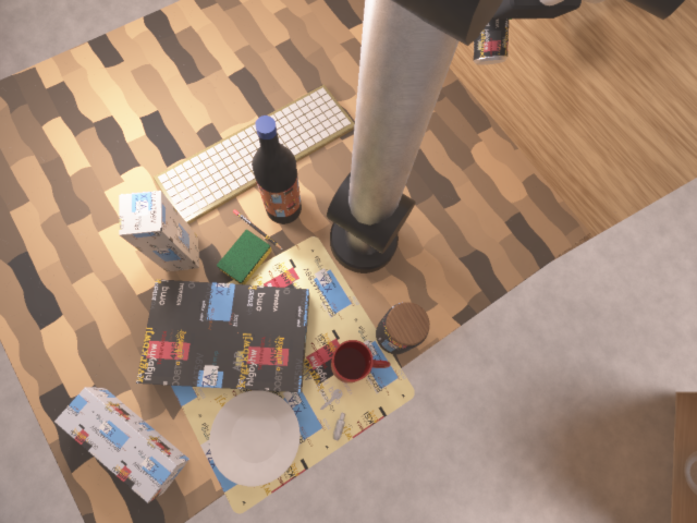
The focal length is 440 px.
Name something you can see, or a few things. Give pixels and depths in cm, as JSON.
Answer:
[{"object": "box", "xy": [158, 231], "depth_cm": 67.9}, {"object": "plate", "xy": [254, 438], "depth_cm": 79.1}, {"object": "mug", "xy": [354, 362], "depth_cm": 84.0}, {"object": "sponge", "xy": [244, 257], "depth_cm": 86.0}]

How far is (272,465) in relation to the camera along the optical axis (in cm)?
77.4

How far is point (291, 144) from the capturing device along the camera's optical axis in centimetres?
95.4

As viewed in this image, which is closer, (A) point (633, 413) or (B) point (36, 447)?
(B) point (36, 447)

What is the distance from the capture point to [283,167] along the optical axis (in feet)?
2.372

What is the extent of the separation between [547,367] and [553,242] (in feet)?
2.544

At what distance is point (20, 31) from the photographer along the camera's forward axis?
71.99 inches

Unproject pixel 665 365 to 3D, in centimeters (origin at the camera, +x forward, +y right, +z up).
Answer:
(156.4, 113.7, -37.2)

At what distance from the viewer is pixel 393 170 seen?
0.529m

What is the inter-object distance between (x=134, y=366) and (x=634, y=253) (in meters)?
1.749

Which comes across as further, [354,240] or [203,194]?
[203,194]

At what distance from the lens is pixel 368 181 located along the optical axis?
0.567 m

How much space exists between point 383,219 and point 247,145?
41.8cm

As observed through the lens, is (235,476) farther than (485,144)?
No

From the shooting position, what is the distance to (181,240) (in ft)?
2.547

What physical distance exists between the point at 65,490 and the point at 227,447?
3.115 feet

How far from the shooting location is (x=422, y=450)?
1440 mm

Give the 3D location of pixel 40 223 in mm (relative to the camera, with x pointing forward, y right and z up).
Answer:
(890, -627, 77)
